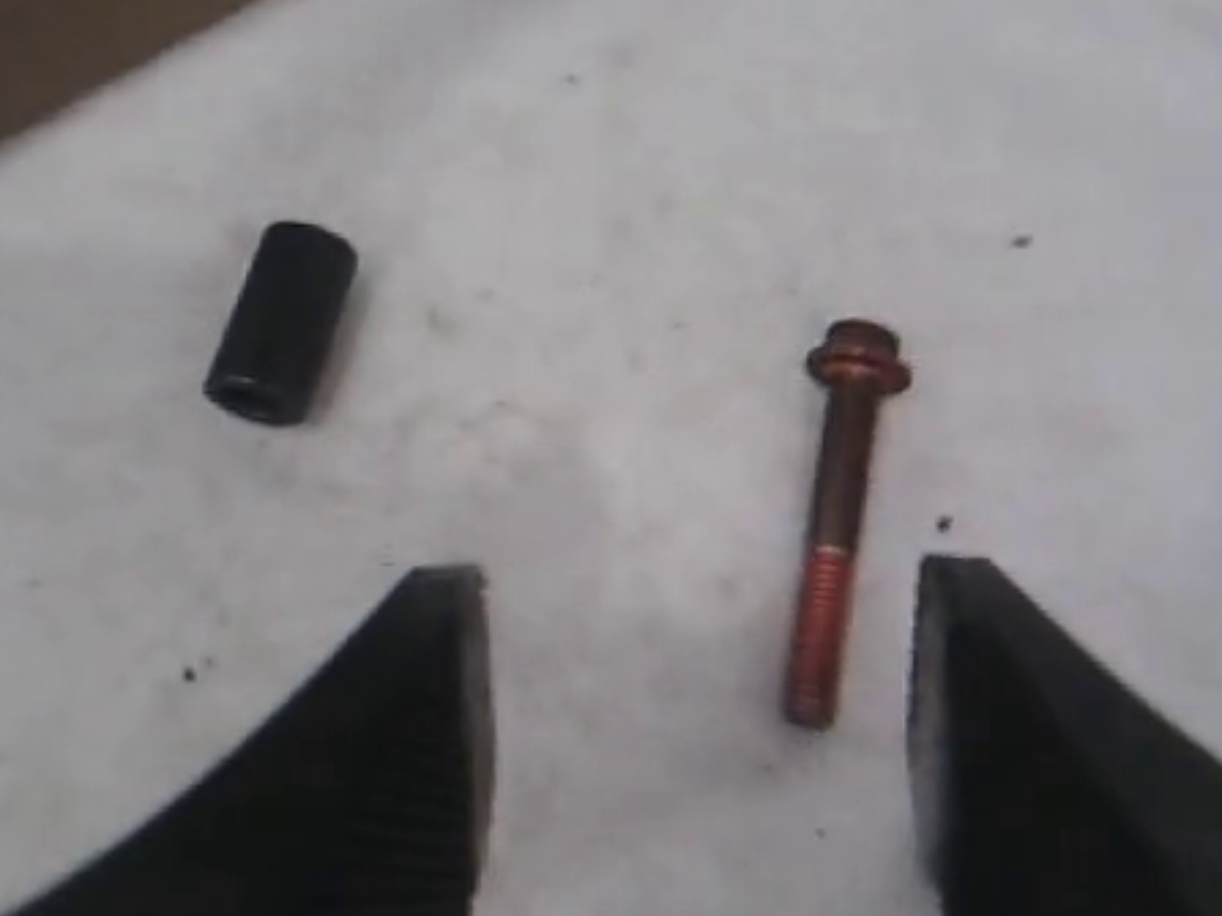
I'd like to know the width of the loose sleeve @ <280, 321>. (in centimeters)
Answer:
1.8 centimeters
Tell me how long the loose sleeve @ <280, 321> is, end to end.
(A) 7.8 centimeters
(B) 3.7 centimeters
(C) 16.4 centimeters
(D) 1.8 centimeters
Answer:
(B) 3.7 centimeters
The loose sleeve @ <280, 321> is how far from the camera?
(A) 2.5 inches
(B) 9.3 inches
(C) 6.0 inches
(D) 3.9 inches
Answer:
(B) 9.3 inches
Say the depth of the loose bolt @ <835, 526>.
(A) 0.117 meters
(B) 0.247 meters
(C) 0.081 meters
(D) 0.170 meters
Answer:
(B) 0.247 meters
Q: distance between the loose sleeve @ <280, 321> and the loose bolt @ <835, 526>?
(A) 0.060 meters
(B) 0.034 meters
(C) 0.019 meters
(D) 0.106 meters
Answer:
(D) 0.106 meters
